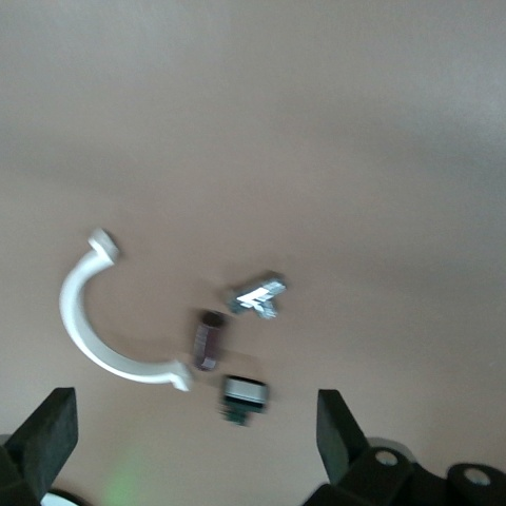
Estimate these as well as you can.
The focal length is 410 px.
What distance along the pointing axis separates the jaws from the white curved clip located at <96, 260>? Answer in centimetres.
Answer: 24.6
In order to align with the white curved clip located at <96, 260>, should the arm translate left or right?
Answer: left
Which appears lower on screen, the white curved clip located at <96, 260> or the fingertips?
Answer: the fingertips
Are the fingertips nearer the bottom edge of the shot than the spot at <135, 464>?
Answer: no
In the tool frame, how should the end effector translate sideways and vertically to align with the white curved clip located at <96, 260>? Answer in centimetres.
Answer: 11.6 to the left; 3.7 up
